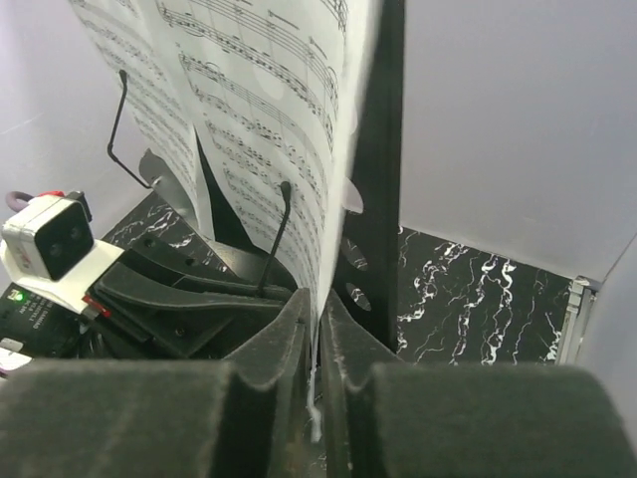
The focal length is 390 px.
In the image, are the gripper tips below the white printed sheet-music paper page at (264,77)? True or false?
true
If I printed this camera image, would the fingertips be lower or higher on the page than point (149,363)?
higher
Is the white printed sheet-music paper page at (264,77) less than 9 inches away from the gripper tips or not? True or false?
true
